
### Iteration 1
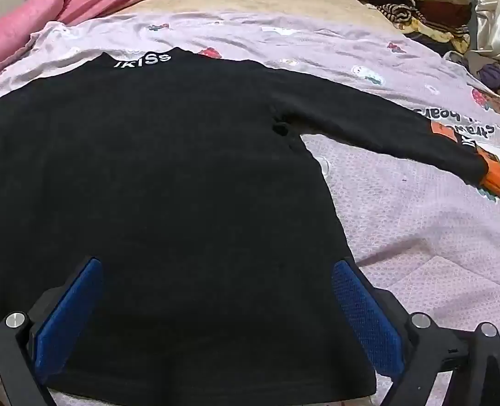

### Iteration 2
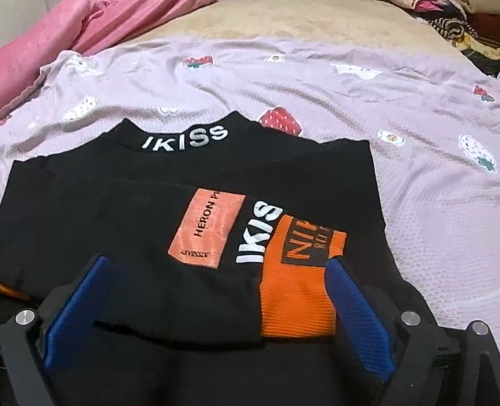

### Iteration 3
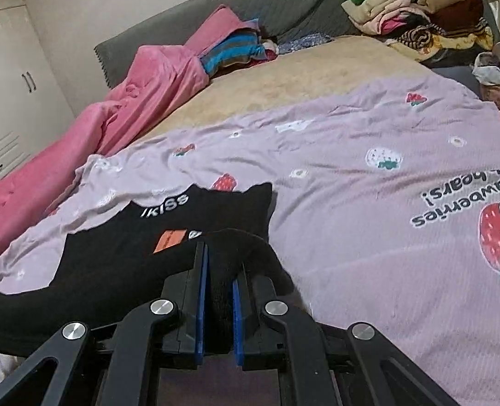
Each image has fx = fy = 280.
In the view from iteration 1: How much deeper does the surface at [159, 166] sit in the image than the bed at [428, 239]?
4.3 cm.

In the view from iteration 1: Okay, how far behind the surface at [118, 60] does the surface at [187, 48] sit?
6.9 cm.


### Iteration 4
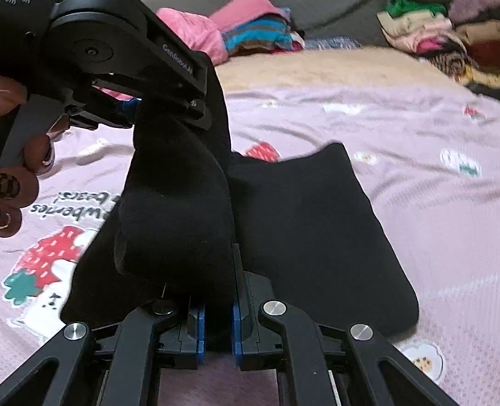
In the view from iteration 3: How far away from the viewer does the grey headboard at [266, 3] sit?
165.7 cm.

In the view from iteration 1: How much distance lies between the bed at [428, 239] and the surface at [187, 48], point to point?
48.6 cm.

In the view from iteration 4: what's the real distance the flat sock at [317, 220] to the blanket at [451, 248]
12.7 cm.

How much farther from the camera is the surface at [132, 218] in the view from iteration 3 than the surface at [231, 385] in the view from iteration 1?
34.6 cm.

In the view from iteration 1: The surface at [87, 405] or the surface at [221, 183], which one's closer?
The surface at [87, 405].

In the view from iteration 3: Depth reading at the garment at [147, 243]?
41.2 cm.

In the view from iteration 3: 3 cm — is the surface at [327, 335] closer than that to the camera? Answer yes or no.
No.

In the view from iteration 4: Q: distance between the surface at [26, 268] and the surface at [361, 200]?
34.6 cm.

